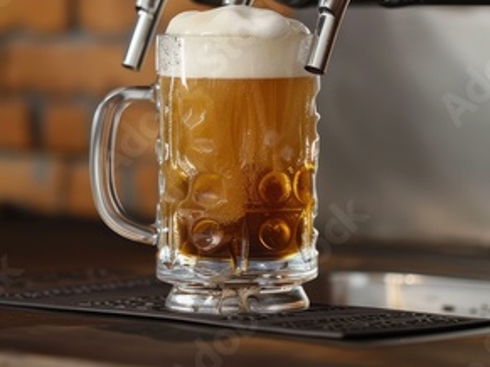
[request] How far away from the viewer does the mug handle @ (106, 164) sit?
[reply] roughly 4.7 feet
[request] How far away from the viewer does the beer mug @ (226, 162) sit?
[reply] roughly 4.4 feet
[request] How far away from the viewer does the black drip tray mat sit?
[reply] roughly 4.4 feet
